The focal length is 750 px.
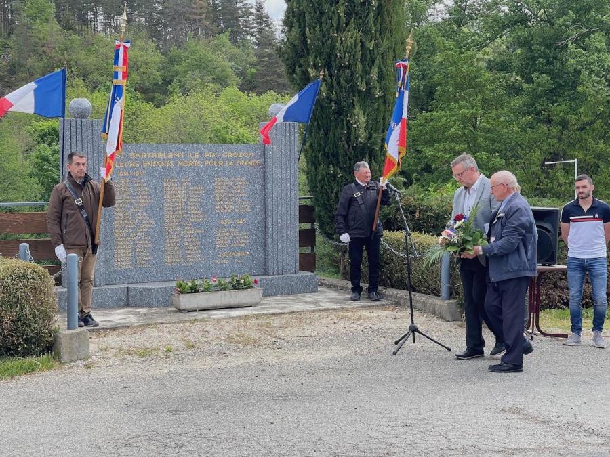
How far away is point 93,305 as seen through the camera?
989 centimetres

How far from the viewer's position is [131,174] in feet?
33.7

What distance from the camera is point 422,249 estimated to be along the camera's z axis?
397 inches

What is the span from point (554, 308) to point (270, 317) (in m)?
3.88

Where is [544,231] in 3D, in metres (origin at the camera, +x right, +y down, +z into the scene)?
(2.70, 0.04, 8.45)

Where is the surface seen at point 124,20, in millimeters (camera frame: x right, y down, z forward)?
(-1982, -2283, 8211)

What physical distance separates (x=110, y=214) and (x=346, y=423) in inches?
237

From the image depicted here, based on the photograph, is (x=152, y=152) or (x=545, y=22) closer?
(x=152, y=152)

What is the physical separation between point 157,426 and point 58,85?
606 centimetres

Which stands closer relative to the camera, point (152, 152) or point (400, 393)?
point (400, 393)

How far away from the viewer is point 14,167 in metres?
49.8

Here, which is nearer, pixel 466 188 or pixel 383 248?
pixel 466 188

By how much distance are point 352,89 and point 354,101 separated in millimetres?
211

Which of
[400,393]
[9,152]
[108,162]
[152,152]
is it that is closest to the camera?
[400,393]

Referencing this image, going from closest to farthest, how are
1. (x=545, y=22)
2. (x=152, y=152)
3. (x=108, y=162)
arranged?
(x=108, y=162) < (x=152, y=152) < (x=545, y=22)

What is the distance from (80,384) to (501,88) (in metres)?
30.0

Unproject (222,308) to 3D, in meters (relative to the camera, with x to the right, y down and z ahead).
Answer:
(-1.06, 1.03, 9.64)

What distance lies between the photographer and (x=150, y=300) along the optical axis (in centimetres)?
997

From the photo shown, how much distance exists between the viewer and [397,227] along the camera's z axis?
1217 cm

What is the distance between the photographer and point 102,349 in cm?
758

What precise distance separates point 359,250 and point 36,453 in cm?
649

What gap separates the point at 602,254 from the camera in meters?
8.08

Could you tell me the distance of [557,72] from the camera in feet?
101
